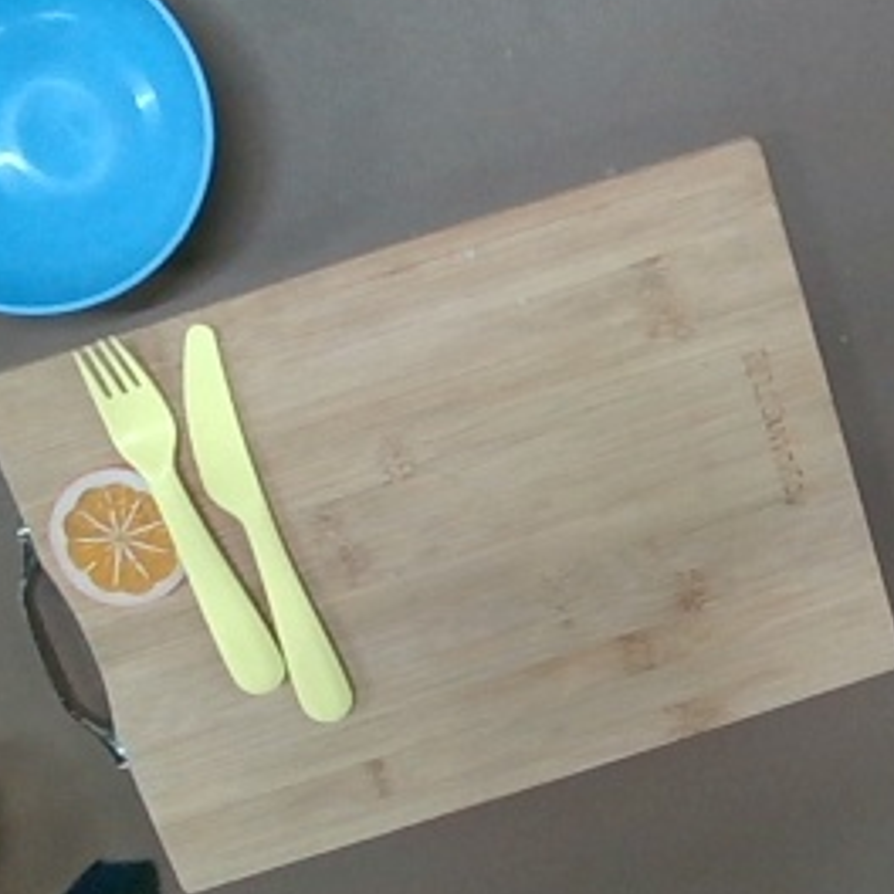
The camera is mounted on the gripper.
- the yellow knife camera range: 0.52m.
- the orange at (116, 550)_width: 0.05m.
